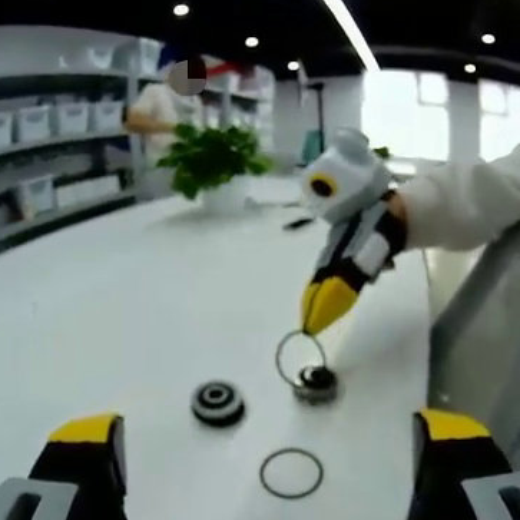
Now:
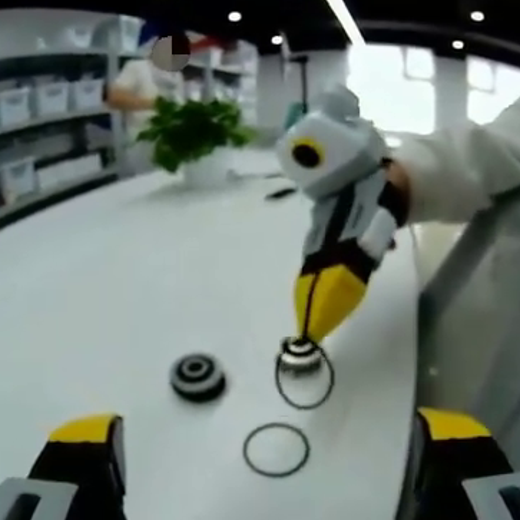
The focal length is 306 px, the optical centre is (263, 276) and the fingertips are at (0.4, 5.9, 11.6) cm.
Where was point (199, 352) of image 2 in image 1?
[220, 380]
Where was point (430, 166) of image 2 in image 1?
[429, 200]
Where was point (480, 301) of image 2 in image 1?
[490, 331]
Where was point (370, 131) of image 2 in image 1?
[375, 168]
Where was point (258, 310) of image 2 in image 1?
[275, 338]
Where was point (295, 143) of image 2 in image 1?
[312, 178]
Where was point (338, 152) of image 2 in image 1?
[348, 186]
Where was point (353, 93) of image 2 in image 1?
[362, 134]
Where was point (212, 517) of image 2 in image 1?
out of view
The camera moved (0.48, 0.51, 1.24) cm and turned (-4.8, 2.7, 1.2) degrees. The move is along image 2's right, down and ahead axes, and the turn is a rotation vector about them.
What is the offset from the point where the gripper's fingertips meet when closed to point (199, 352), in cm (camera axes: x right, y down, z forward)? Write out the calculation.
Same point in image 1: (220, 380)
Lens distortion: small
Corrected for the turn = (220, 380) rotated by (4.8, -2.7, -1.2) degrees = (208, 354)
Shift in x = 208 − 199 = 9 px, too small to triangulate
Estimated depth ≈ 24.5 cm
Right of the camera ≈ -5.3 cm
Down from the camera ≈ 6.3 cm
From the fingertips = (right, down, depth) − fingertips = (-5.3, 6.3, 24.5) − (0.4, 5.9, 11.6) = (-5.7, 0.4, 12.9) cm
Between the fingers? no
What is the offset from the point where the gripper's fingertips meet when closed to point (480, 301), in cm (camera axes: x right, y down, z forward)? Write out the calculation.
Same point in image 1: (490, 331)
Lens distortion: too large to triangulate
Estimated depth ≈ 25.2 cm
Right of the camera ≈ 22.0 cm
Down from the camera ≈ 2.5 cm
From the fingertips = (right, down, depth) − fingertips = (22.0, 2.5, 25.2) − (0.4, 5.9, 11.6) = (21.6, -3.4, 13.6) cm
Between the fingers? no
